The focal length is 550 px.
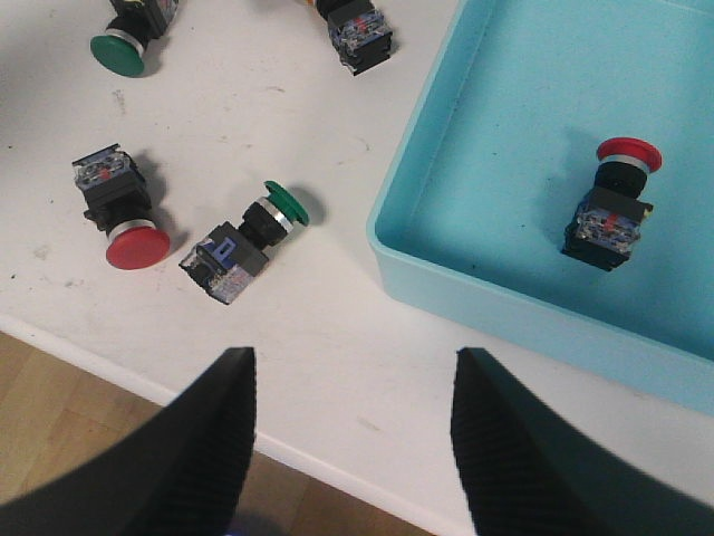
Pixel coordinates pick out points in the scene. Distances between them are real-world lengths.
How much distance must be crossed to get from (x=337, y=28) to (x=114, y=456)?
368 mm

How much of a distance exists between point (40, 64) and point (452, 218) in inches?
12.95

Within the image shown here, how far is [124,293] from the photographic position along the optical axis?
1.166 ft

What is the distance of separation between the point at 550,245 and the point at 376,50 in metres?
0.184

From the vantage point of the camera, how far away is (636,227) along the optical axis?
1.082 ft

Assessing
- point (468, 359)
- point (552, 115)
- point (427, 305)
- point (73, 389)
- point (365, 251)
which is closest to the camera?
point (468, 359)

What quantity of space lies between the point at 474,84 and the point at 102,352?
311 mm

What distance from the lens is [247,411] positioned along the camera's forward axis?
0.348 feet

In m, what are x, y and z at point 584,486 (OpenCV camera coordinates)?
(0.028, 0.028, 0.067)

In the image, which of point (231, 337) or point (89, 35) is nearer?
point (231, 337)

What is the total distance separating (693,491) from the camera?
0.309 metres

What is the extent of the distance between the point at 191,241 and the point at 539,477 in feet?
1.068

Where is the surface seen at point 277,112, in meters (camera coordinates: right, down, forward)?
(-0.055, -0.104, 0.400)

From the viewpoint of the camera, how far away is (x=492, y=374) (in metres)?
0.100

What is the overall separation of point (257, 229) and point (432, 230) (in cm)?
11.5

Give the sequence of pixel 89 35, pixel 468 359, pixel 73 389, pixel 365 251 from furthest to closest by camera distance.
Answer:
pixel 73 389
pixel 89 35
pixel 365 251
pixel 468 359

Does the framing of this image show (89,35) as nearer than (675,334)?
No

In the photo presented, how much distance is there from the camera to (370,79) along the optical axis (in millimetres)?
408

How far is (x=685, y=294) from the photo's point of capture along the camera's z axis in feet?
1.132

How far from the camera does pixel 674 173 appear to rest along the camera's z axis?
1.224ft

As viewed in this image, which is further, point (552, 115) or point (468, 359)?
point (552, 115)

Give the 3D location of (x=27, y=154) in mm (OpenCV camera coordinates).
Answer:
(-231, -71, 392)

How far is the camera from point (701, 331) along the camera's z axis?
337 mm
